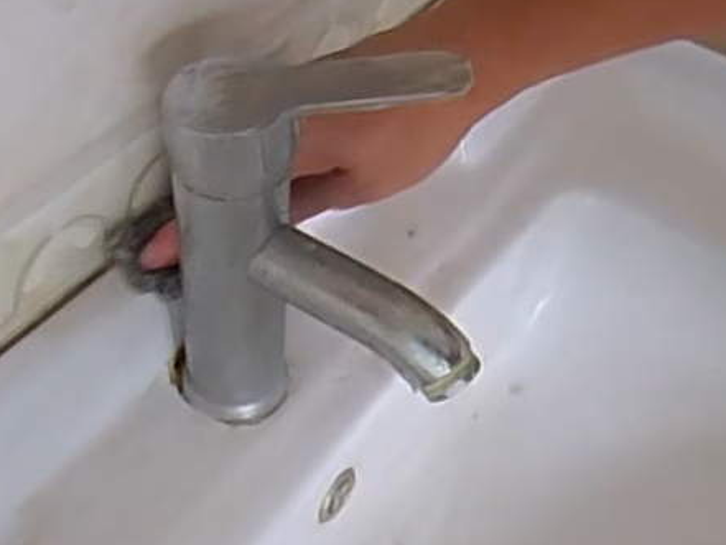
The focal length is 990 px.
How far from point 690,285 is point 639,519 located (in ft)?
0.468

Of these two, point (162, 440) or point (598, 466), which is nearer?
point (162, 440)

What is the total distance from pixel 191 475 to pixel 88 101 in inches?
6.85

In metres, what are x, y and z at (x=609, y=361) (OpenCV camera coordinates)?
(0.150, 0.054, 0.616)

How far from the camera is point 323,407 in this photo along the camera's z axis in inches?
18.77

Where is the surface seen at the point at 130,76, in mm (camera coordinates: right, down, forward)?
(-96, -81, 401)

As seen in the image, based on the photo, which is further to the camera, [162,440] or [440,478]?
[440,478]

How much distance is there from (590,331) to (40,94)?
15.03 inches

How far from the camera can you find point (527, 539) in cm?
58.4

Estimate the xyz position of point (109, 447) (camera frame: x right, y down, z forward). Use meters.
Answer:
(-0.115, 0.079, 0.445)

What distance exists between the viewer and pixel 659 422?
1.980ft

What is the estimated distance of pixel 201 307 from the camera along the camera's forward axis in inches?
16.25

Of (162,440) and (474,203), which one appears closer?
(162,440)

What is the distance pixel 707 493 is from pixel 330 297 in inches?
12.35

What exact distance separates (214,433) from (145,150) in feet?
0.439

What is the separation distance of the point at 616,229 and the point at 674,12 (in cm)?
21.7

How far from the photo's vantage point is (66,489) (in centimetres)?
42.9

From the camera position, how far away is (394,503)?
59.3cm

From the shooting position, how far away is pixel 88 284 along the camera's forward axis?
0.445 m

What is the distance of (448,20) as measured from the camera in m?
0.436

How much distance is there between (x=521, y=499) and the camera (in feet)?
1.951
